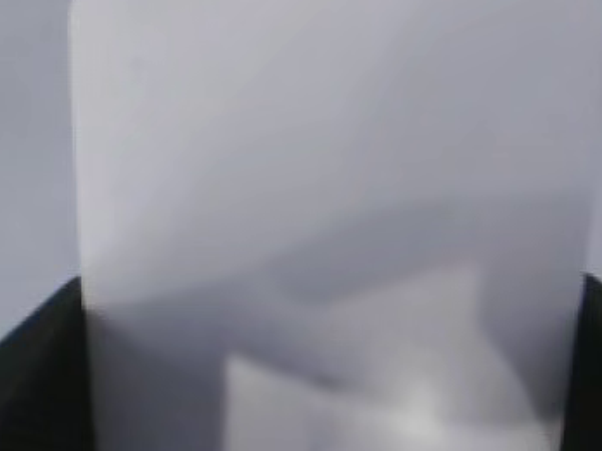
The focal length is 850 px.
- Length of the straight line joining the eraser seen at (331, 146) and point (12, 90)? A rough figure will do.
- 0.15 m
- If you measured straight from point (165, 85) to point (272, 291) with a ruler, what would you get? A rough figure will do.
- 0.03 m
- What is the Euclidean distance between point (438, 294) and point (12, 68)? A rough figure will do.
- 0.16 m
- I want to know how far the eraser seen at (331, 146) is from the camera. A rough figure will do.
- 0.10 m
- What distance is point (481, 68) from the camera at? A rough figure will do.
- 0.09 m
- I want to know how far point (12, 90) is from the camera. A rough figure will do.
- 0.22 m
